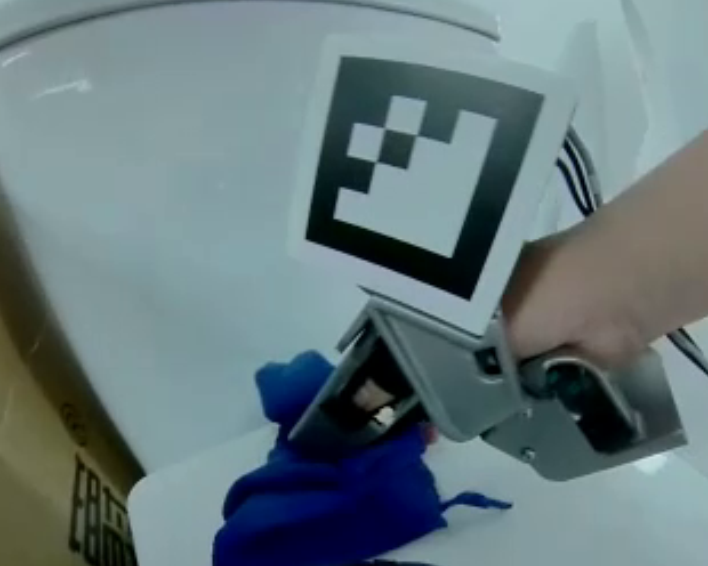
Which of the two, the spot at pixel (199,329) or the spot at pixel (69,222), is further from the camera?
A. the spot at pixel (69,222) B. the spot at pixel (199,329)
B. the spot at pixel (199,329)
Need depth of the spot at pixel (528,507) from the camera.
A. 16.2 cm B. 9.0 cm C. 5.0 cm D. 2.8 cm
A. 16.2 cm
Give me the direct distance from the spot at pixel (640,300) to the spot at pixel (601,256).
A. 0.6 cm B. 1.2 cm C. 2.4 cm D. 0.3 cm
C. 2.4 cm
What's farther from the viewpoint: the spot at pixel (601,256) or the spot at pixel (188,249)?
A. the spot at pixel (188,249) B. the spot at pixel (601,256)
A. the spot at pixel (188,249)
Say whether the spot at pixel (103,256) sits closer to the lens than the spot at pixel (640,300) does.
A. Yes B. No
B. No
Length of the straight line joining the spot at pixel (103,256) and the spot at pixel (199,329)?
A. 7.4 cm B. 4.1 cm C. 1.3 cm D. 2.3 cm
A. 7.4 cm
